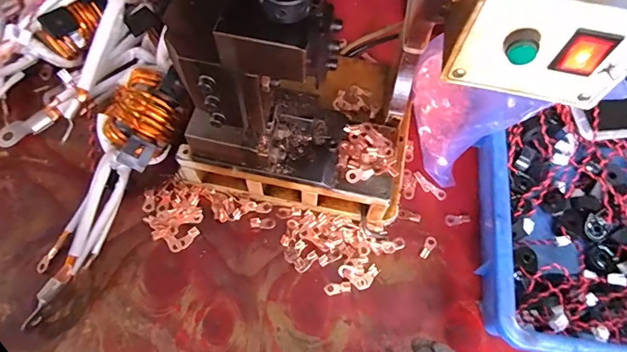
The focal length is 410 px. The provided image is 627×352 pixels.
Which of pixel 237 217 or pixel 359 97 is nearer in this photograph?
pixel 237 217

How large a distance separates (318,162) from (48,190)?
289mm

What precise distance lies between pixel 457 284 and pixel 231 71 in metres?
0.298

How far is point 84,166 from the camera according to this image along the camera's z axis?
458 millimetres

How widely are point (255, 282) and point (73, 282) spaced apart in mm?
173

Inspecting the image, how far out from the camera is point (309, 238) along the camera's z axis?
41.5 centimetres

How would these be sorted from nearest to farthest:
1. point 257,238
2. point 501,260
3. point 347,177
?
point 501,260 < point 347,177 < point 257,238

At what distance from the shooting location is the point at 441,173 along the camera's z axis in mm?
451

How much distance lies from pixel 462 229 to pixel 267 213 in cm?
20.6

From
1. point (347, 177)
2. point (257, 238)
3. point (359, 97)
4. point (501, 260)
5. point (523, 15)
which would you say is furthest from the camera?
point (359, 97)

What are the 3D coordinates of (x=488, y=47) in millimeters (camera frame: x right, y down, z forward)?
(103, -75, 239)

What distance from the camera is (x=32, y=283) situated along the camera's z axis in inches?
15.38

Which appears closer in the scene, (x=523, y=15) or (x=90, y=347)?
(x=523, y=15)

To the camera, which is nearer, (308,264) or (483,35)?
(483,35)

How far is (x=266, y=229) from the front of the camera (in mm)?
421

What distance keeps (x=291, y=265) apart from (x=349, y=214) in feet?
0.258

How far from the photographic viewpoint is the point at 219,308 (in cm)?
38.4

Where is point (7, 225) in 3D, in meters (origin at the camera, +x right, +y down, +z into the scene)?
(-0.311, 0.050, 0.416)

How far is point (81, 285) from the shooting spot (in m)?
0.392

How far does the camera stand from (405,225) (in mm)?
426

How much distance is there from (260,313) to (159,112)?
218mm

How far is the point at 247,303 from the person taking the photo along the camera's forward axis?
1.266 ft

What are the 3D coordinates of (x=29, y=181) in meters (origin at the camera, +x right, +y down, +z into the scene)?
(-0.302, 0.006, 0.435)
